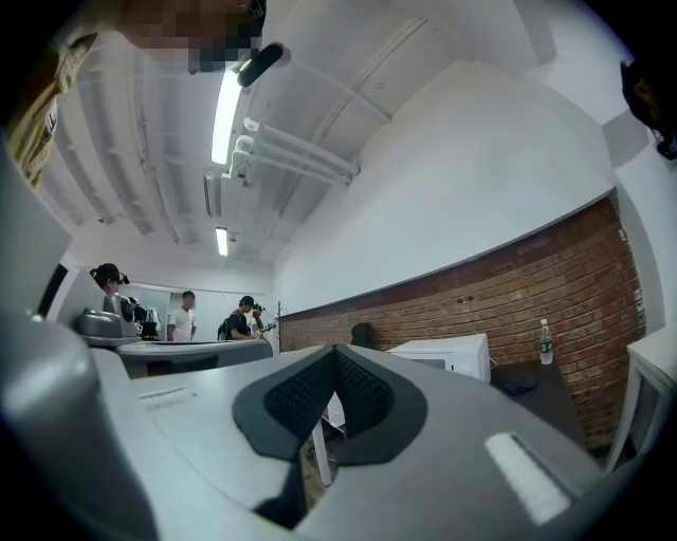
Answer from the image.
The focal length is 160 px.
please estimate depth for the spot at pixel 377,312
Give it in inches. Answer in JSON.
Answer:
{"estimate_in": 58.9}
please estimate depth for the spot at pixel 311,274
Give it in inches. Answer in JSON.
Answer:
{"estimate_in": 97.9}
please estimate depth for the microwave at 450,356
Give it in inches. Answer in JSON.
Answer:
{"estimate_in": 20.0}
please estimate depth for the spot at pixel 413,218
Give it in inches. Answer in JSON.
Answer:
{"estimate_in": 44.3}
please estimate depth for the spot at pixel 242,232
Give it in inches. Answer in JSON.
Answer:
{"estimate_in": 123.9}
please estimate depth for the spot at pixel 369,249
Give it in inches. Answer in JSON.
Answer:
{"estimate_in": 58.4}
